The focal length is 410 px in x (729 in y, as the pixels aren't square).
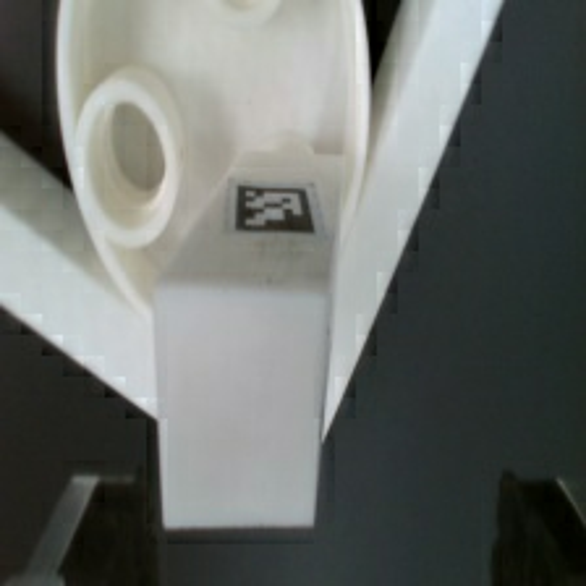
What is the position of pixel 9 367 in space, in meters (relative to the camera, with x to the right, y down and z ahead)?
(-0.126, 0.019, 0.180)

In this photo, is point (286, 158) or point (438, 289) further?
point (438, 289)

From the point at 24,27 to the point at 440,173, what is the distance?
0.168m

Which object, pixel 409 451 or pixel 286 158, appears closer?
pixel 286 158

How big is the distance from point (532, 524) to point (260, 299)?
56 mm

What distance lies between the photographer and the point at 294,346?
0.293 feet

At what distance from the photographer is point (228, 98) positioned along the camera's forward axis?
6.22 inches

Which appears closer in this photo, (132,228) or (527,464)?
(132,228)

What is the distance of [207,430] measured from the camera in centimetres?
9.2

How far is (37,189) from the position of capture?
0.153 meters

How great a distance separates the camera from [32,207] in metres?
0.146

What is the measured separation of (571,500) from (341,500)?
5.97 inches

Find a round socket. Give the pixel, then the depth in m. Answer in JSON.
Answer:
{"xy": [126, 145], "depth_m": 0.158}

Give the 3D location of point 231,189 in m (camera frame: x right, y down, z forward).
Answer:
(-0.019, -0.016, 0.120)

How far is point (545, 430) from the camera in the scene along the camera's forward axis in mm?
222

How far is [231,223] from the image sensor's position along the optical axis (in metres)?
0.105

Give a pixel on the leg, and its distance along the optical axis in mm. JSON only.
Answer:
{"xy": [244, 393], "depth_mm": 91}

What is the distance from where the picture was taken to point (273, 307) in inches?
3.43

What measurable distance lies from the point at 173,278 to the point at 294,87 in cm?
8.9

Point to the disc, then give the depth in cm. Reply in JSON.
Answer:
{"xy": [249, 79], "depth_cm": 15.7}
